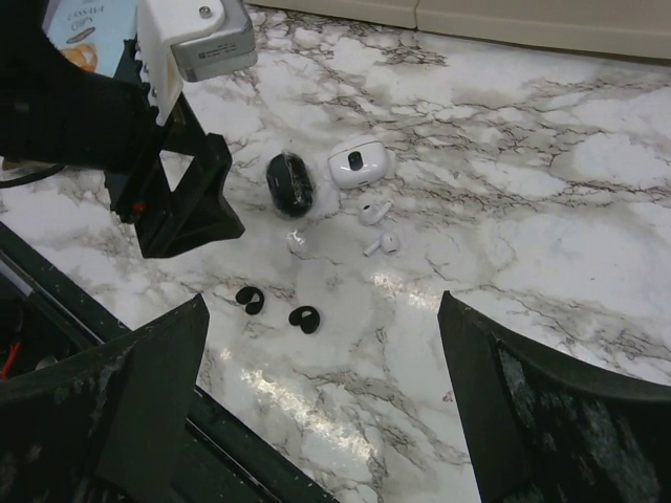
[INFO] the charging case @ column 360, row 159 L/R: right
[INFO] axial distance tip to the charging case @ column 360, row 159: 8 inches
